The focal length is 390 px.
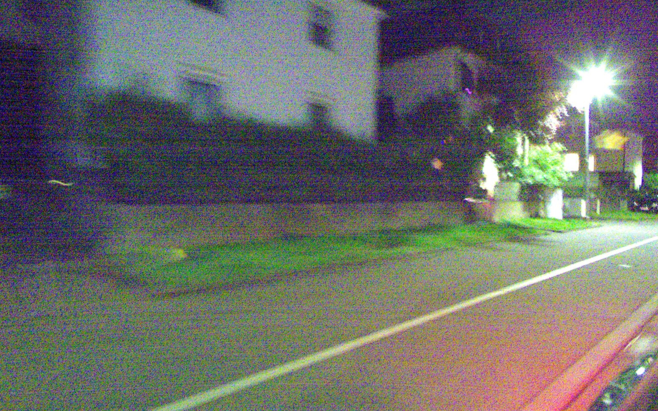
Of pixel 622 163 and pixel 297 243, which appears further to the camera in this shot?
pixel 622 163

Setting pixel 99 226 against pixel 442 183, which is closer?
pixel 99 226

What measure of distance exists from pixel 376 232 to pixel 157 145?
6223 millimetres

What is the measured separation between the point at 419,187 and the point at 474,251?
421cm

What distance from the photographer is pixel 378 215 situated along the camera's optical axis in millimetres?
11438

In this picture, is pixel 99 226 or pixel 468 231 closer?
pixel 99 226

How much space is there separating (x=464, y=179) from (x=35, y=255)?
43.2ft

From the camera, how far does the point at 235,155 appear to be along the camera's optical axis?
7885 mm

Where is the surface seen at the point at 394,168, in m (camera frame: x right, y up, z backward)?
(1.91, 1.06, -11.56)

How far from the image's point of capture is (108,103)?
6.35 metres

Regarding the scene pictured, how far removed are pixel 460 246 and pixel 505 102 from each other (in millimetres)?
10546

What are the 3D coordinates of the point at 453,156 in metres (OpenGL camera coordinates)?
(4.17, 1.61, -13.29)

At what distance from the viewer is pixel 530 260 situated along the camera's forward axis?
27.2 feet

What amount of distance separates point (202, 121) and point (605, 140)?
4444cm

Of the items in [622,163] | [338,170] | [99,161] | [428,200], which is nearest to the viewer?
[99,161]

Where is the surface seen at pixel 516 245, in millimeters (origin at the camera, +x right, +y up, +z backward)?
(4897, -993, -10517)

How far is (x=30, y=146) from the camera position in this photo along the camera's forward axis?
18.9 m

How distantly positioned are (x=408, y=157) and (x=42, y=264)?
9061mm

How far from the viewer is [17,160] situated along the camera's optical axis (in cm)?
1957

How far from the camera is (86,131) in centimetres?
643

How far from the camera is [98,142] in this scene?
632 cm

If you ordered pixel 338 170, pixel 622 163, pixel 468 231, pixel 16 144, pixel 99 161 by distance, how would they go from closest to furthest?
1. pixel 99 161
2. pixel 338 170
3. pixel 468 231
4. pixel 16 144
5. pixel 622 163

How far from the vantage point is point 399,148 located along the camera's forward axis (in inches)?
445
